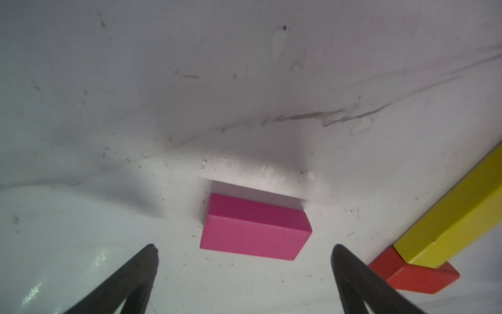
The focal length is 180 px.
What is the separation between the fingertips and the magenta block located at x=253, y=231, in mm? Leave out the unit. 12
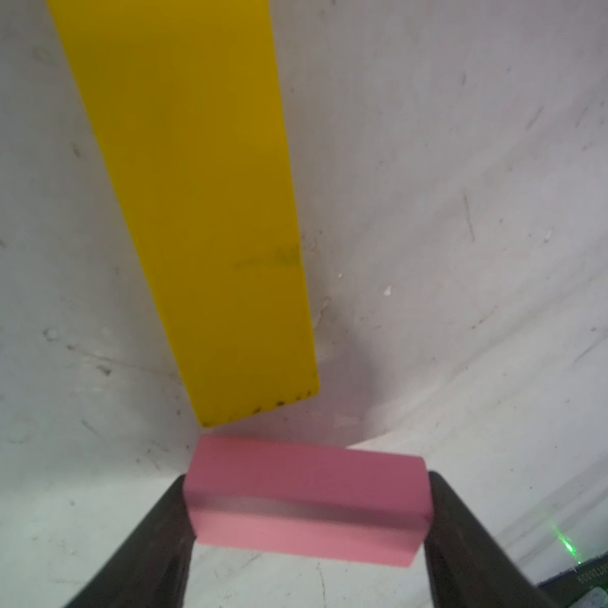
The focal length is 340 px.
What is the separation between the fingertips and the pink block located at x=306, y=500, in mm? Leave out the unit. 14
